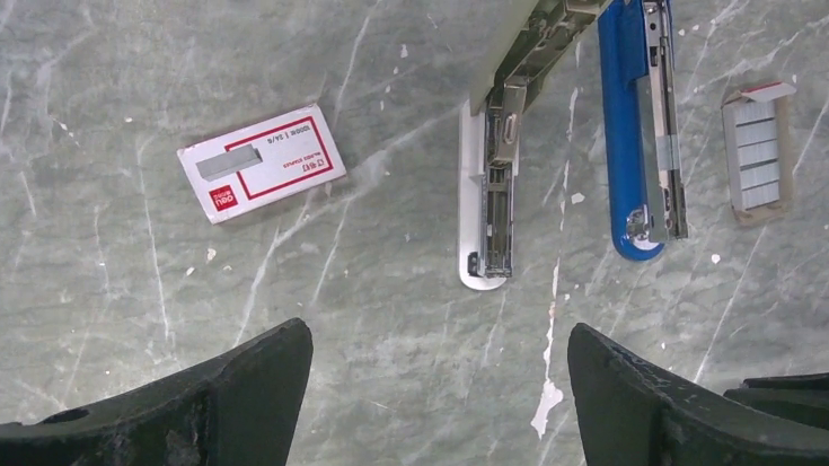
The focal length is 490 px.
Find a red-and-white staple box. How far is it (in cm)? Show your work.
Pixel: (264, 164)
Opposite edges: (193, 188), (331, 136)
Size in the image = sqrt((331 - 193)^2 + (188 - 136)^2) = 147 px
True size ≈ 6.8 cm
Depth = focal length * true size / size in the image = 490 * 6.8 / 147 = 22.7 cm
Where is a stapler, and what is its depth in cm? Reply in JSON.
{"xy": [620, 137], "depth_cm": 28.6}
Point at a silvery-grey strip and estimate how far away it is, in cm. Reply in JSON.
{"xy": [229, 163], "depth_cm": 22.8}
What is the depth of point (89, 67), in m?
0.221
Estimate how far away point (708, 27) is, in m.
0.302
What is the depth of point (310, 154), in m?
0.236
